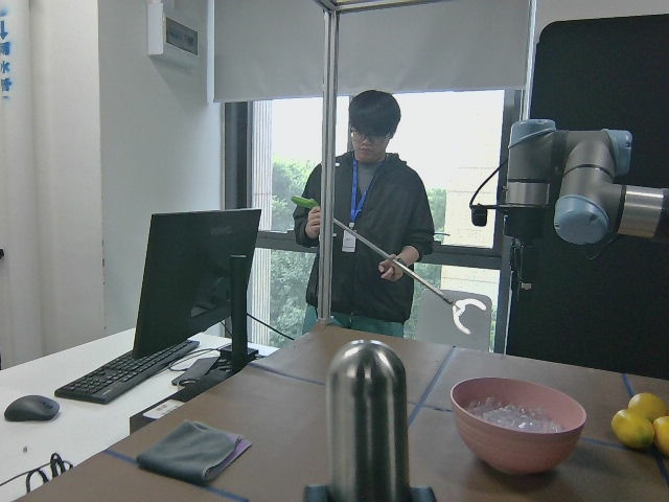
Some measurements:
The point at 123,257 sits 8 feet from the camera.
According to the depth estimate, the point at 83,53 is 7 feet from the camera.
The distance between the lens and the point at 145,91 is 8 feet.
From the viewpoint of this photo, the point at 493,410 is 3 feet away.
